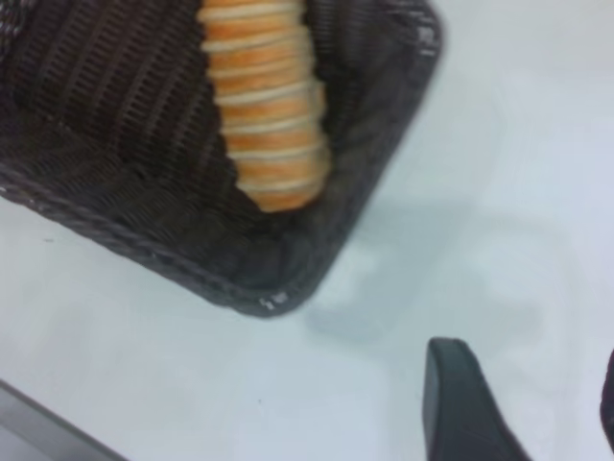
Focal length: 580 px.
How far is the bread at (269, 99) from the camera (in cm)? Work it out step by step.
True span ~ 6.3 cm
Endpoints: (221, 111), (322, 87)
Span in pixels = sqrt((322 - 221)**2 + (111 - 87)**2) = 104 px
Depth = focal length * true span / span in pixels = 580 * 6.3 / 104 = 35.1 cm
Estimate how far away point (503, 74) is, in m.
0.41
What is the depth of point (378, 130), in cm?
31.7
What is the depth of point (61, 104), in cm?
40.5
